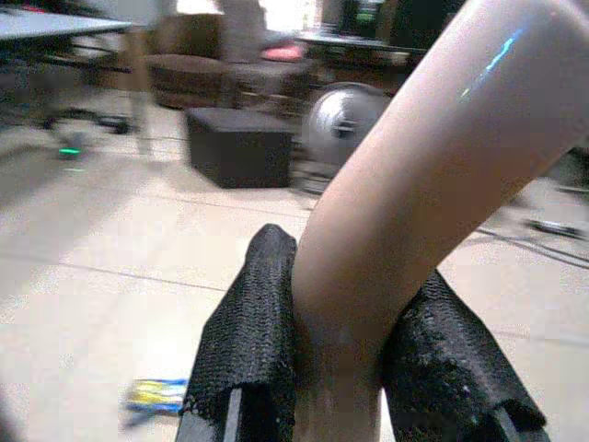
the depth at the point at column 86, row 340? I'd estimate 95.0 cm.
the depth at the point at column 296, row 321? I'd estimate 7.1 cm.
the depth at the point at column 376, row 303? I'd estimate 6.3 cm.
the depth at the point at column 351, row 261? I'd estimate 6.3 cm.
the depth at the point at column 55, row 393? I'd estimate 83.7 cm.
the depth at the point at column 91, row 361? I'd estimate 90.2 cm.
